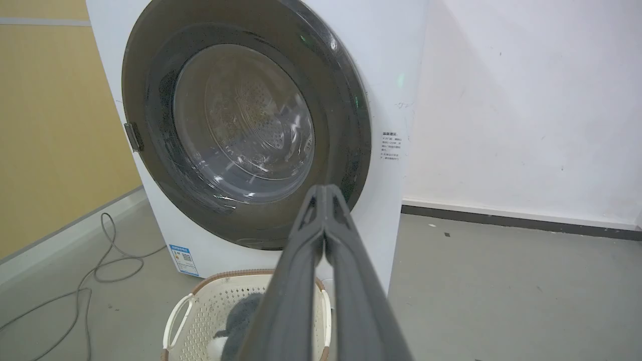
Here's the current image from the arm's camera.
Which has the larger depth value, the point at [464, 97] or the point at [297, 153]?
Answer: the point at [464, 97]
Could you check which is nearer to the camera, the point at [514, 195] or the point at [317, 87]?
Answer: the point at [317, 87]
Please give distance of the point at [317, 87] from the point at [297, 153]. Give it in cm.
Answer: around 16.4 cm
What's the distance to the point at [522, 121] from the camera position, in cm?
Answer: around 76.4 cm
In this picture, how far from the camera is the point at [516, 243], in cm?
Answer: around 85.0 cm
What's the camera's distance to the point at [57, 282], in cm?
Answer: around 75.6 cm
what is distance between the point at [464, 97] and the point at [57, 282]
Give it in cm.
Answer: around 144.3 cm
